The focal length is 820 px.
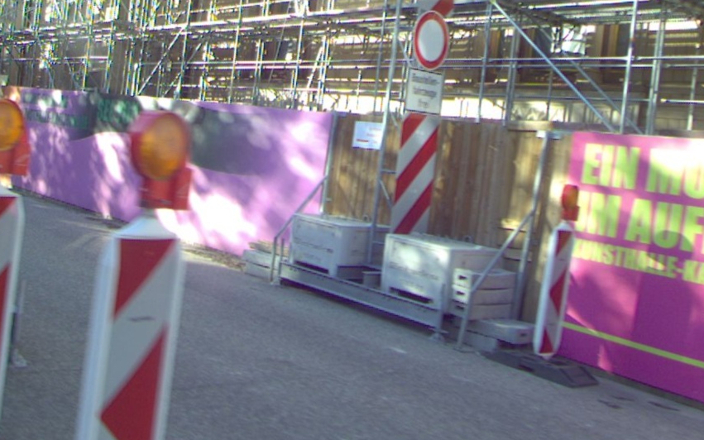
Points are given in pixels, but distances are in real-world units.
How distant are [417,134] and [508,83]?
554 centimetres

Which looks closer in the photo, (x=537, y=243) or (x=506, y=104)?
(x=537, y=243)

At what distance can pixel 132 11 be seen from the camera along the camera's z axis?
23.2 metres

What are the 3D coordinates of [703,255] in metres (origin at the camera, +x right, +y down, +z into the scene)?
(2.76, 0.26, 6.81)

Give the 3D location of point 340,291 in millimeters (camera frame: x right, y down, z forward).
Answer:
(-138, 709, 8635)

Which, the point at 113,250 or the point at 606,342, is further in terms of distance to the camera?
the point at 113,250

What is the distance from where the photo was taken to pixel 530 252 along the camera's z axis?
26.1ft

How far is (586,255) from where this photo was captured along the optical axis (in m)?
7.51

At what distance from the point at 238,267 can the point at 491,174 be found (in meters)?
3.42

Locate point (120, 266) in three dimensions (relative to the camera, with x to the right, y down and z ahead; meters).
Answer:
(-2.54, 0.49, 8.81)

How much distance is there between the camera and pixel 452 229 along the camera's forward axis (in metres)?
8.77

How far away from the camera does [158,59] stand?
2594 cm

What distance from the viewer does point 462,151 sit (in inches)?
344

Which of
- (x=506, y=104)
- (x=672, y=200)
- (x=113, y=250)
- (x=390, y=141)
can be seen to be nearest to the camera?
(x=672, y=200)

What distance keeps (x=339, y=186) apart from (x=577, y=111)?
669cm

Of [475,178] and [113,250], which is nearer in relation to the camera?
[475,178]

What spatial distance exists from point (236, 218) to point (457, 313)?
426 cm

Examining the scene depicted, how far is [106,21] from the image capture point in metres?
24.7

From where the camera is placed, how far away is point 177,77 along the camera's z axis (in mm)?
24402

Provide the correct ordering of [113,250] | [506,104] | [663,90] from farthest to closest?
[506,104]
[663,90]
[113,250]

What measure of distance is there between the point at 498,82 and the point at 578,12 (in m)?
2.88

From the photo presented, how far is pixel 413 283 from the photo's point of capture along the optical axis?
8110mm

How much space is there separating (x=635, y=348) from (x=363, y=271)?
112 inches
